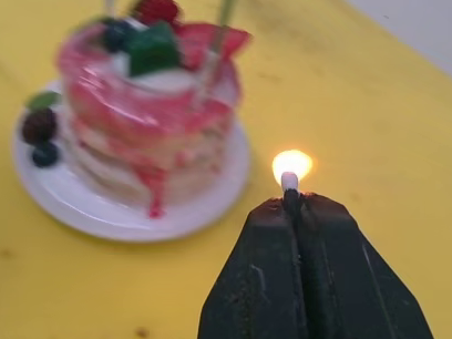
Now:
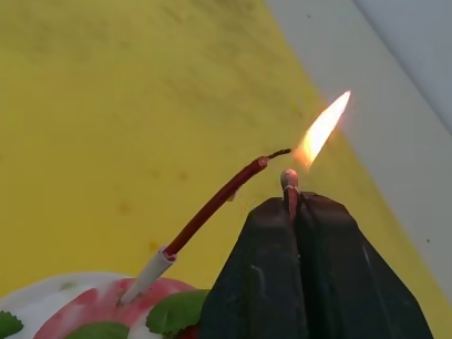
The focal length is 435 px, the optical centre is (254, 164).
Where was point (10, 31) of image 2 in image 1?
out of view
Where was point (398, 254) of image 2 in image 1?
[350, 26]
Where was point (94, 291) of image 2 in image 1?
[80, 24]
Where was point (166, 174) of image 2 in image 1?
hidden
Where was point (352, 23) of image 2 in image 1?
out of view
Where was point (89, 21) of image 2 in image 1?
out of view
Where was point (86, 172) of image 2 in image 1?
[67, 22]
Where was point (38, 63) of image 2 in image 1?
out of view
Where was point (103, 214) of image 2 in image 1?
hidden
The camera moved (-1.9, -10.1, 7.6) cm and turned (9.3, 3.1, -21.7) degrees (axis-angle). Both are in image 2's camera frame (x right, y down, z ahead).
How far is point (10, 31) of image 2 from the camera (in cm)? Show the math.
Same point in image 1: out of view, so can't triangulate
Estimated depth ≈ 27.1 cm
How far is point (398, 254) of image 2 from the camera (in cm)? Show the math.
Same point in image 1: (350, 26)
Lens distortion: small
With the camera's turn undone = (350, 26) rotated by (-9.3, -3.1, 21.7) degrees = (353, 139)
Disparity in y = 139 − 254 = -115 px
Pixels from centre = 139 − 164 = -25 px
Depth = (focal length × move down − pixels from centre × move ahead) / disparity = (435 × (-10.1) − (-25) × 7.6) / (-115) = (-4393.5 − (-190)) / (-115) = -4203.5 / (-115) = 36.6 cm
